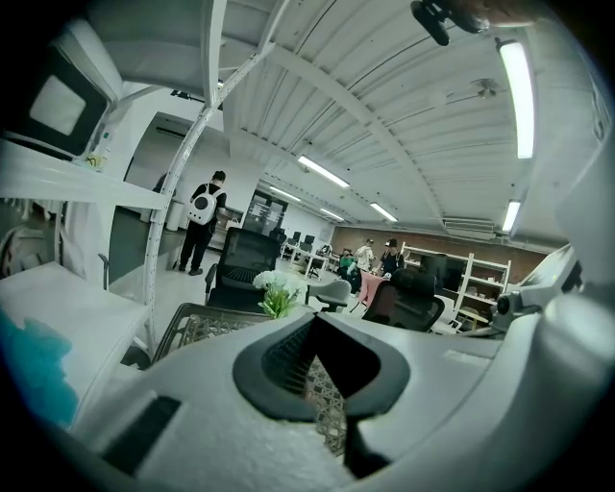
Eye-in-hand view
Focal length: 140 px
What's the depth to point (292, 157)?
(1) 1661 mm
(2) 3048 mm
2
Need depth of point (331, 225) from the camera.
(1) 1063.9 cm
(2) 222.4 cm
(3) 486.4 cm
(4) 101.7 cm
3
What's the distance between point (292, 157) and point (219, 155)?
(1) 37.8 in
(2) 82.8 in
2
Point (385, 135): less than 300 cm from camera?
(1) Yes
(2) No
1
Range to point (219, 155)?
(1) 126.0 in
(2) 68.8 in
1
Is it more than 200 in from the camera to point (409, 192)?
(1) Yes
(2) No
2
